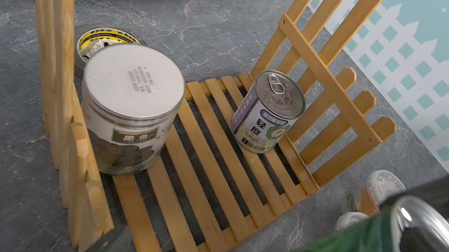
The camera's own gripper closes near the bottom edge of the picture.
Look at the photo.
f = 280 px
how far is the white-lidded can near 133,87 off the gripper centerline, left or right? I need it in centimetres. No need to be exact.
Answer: Left by 11 cm
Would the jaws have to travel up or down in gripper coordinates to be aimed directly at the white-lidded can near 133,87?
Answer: Down
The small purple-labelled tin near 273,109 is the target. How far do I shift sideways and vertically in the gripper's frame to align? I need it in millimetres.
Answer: Right by 15 mm, then down by 87 mm
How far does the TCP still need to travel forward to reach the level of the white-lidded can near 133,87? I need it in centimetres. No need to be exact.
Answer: About 15 cm
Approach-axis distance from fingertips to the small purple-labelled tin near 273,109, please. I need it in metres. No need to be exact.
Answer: About 0.23 m
